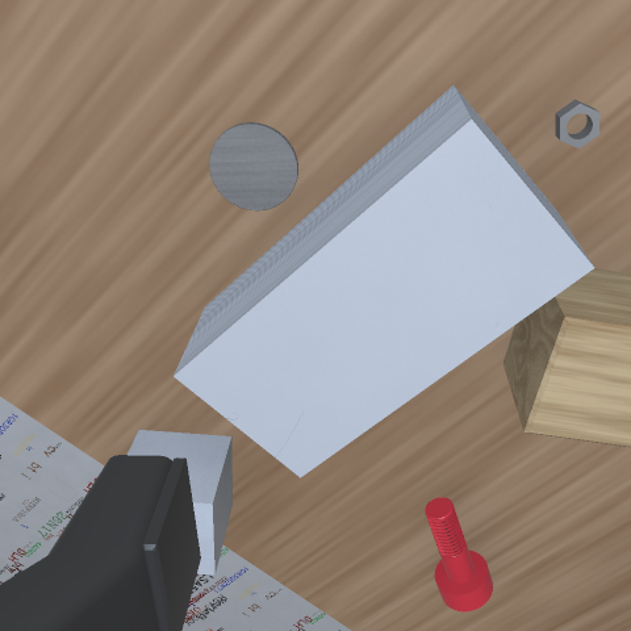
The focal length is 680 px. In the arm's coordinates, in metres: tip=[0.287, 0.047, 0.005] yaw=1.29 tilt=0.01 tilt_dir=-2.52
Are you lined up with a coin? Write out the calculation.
Coin: at (254, 166)
Where the gripper would land: (481, 308)
Offset right in the picture ≈ -0.056 m
Offset up in the picture ≈ 0.022 m
Picture right, in the arm's axes = (cos(yaw), sin(yaw)) = (cos(1.29), sin(1.29)) = (0.277, 0.961)
Picture up, in the arm's axes = (-sin(yaw), cos(yaw)) = (-0.961, 0.277)
Move = offset right × picture right + offset up × picture up = -0.056 × (0.277, 0.961) + 0.022 × (-0.961, 0.277) = (-0.037, -0.048) m
Target = tip + move = (0.287, 0.047) + (-0.037, -0.048) = (0.250, -0.001) m
Length of the move = √((-0.037)² + (-0.048)²) = 0.061 m
Lined up (within 0.02 m)? 0.061 ≥ 0.02, so no
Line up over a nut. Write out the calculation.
Nut: at (585, 132)
Where the gripper would land: (481, 308)
Offset right in the picture ≈ 0.027 m
Offset up in the picture ≈ 0.033 m
Picture right, in the arm's axes = (cos(yaw), sin(yaw)) = (cos(1.29), sin(1.29)) = (0.277, 0.961)
Picture up, in the arm's axes = (-sin(yaw), cos(yaw)) = (-0.961, 0.277)
Move = offset right × picture right + offset up × picture up = 0.027 × (0.277, 0.961) + 0.033 × (-0.961, 0.277) = (-0.024, 0.035) m
Target = tip + move = (0.287, 0.047) + (-0.024, 0.035) = (0.263, 0.082) m
Length of the move = √((-0.024)² + 0.035²) = 0.042 m
Lined up to begin with (within 0.02 m)? 0.042 ≥ 0.02, so no
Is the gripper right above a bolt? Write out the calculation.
Bolt: at (459, 568)
Where the gripper would land: (481, 308)
Offset right in the picture ≈ 0.007 m, after correcting for the viewing angle (in raw pixels, the point is left of the landing spot)
Offset up in the picture ≈ -0.111 m
Picture right, in the arm's axes = (cos(yaw), sin(yaw)) = (cos(1.29), sin(1.29)) = (0.277, 0.961)
Picture up, in the arm's axes = (-sin(yaw), cos(yaw)) = (-0.961, 0.277)
Move = offset right × picture right + offset up × picture up = 0.007 × (0.277, 0.961) + (-0.111) × (-0.961, 0.277) = (0.109, -0.024) m
Target = tip + move = (0.287, 0.047) + (0.109, -0.024) = (0.396, 0.023) m
Length of the move = √(0.109² + (-0.024)²) = 0.112 m
Lined up (within 0.02 m)? 0.112 ≥ 0.02, so no
